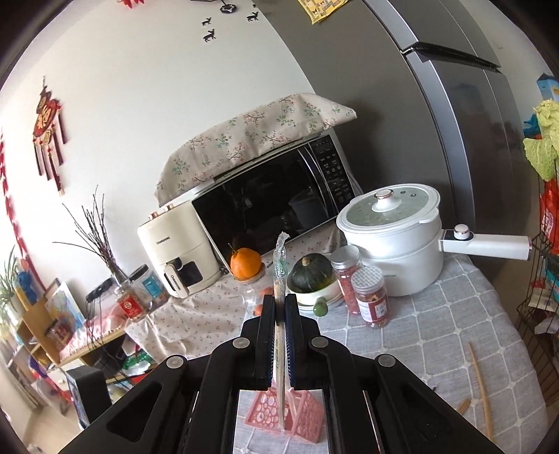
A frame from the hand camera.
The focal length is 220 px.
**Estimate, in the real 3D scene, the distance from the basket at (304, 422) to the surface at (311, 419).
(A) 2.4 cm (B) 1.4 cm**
(A)

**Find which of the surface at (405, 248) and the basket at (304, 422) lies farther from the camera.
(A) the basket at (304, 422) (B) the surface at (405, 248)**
(B)

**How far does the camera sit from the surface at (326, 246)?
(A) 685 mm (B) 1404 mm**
(A)

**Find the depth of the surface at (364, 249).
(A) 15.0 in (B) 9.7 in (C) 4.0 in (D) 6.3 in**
(A)

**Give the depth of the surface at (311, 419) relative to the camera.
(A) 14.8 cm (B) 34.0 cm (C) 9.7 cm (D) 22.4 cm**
(D)

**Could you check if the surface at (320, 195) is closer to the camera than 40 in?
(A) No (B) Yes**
(B)

